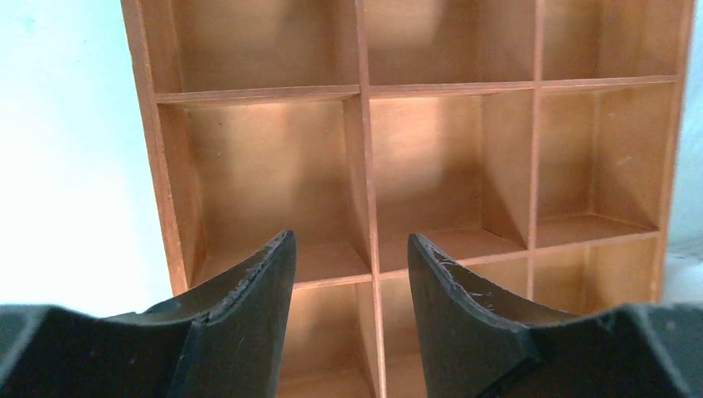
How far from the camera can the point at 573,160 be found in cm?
23.4

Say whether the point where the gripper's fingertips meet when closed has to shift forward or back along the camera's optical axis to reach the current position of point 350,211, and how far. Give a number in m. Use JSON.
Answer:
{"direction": "forward", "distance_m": 0.051}

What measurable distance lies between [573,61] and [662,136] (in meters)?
0.07

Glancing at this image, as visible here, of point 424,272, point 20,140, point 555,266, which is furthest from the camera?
point 555,266

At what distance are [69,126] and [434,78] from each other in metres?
0.19

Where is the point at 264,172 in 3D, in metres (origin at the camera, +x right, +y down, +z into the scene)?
(-0.049, -0.015, 0.194)

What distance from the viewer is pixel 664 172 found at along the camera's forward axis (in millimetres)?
193

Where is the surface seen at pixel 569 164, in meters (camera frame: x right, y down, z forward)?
(0.142, -0.023, 0.234)

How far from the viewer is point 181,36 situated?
6.85 inches

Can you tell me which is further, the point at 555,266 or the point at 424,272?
the point at 555,266

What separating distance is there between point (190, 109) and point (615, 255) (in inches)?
10.50

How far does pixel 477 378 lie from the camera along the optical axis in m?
0.07

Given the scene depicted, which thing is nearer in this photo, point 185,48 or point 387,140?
point 185,48

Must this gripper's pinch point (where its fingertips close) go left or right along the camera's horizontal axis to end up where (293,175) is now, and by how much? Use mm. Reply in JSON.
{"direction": "left", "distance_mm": 31}

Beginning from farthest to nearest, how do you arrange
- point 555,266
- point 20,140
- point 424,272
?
point 555,266 > point 20,140 > point 424,272

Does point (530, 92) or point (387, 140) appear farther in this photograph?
point (387, 140)

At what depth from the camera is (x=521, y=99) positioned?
0.594 ft

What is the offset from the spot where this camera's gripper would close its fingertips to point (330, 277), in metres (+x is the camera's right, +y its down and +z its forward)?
(-0.009, 0.018, 0.017)

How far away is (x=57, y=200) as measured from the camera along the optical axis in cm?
17.6

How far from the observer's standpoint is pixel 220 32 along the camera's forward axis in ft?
0.58

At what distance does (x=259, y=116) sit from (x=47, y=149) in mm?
102

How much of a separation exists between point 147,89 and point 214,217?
0.255ft

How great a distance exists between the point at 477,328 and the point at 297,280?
0.11 metres

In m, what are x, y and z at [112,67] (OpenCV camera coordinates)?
(-0.117, -0.064, 0.171)

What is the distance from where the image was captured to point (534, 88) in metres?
0.17

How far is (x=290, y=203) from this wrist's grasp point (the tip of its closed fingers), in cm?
6.3

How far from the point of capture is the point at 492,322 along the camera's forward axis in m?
0.06
